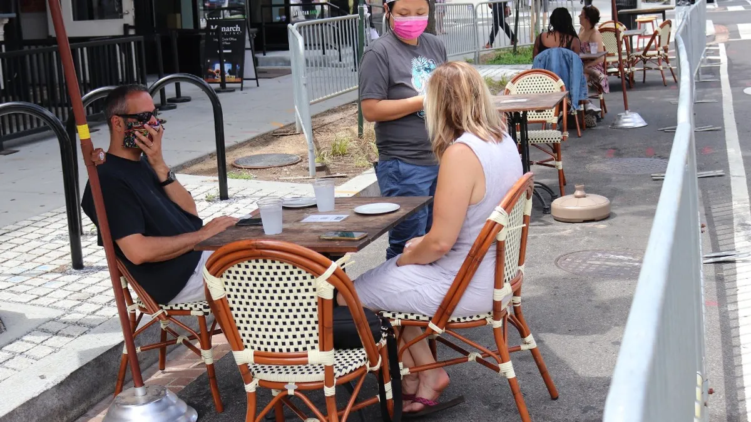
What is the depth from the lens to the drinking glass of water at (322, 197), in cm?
410.2
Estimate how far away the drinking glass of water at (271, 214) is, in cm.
367.0
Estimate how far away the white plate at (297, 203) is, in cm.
432.4
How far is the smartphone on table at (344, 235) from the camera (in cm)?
352.1
